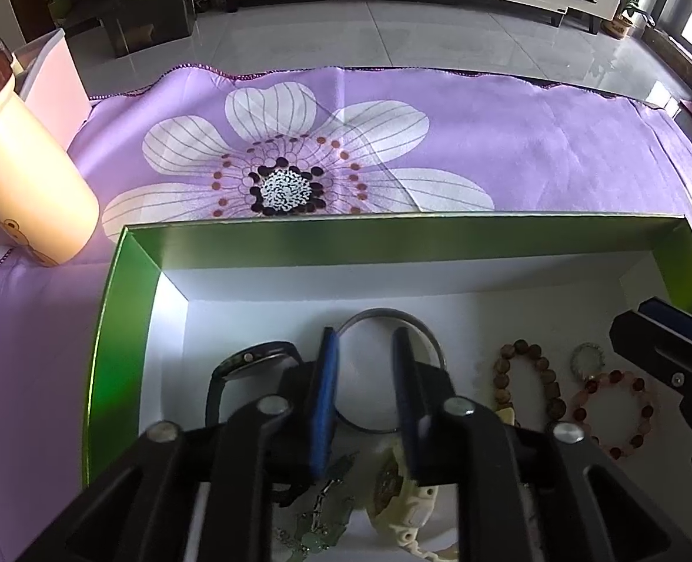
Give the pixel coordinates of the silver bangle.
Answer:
(393, 325)

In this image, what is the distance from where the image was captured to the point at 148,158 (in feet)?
0.775

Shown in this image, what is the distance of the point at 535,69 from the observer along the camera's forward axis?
109.6cm

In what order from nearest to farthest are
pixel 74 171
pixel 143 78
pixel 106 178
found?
pixel 74 171, pixel 106 178, pixel 143 78

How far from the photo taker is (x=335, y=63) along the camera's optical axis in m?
1.036

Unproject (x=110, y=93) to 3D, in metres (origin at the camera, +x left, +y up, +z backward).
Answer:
(0.902, 0.672, -1.004)

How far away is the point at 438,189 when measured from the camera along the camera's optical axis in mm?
224

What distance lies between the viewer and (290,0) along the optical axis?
1.231 metres

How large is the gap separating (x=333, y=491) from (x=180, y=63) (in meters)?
1.418

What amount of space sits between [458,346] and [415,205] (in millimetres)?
92

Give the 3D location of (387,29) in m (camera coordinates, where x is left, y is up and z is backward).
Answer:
(-0.154, 0.975, -1.150)

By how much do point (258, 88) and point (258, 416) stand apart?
0.280 metres

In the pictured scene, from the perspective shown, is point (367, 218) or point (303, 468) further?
point (367, 218)

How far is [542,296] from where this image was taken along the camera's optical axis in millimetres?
187

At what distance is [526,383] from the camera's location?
167mm

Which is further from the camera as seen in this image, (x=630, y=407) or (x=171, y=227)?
(x=630, y=407)

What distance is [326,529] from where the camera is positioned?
133mm

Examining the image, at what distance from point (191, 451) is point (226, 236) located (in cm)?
8.2

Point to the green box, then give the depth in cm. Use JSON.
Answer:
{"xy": [104, 343], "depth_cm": 10.6}
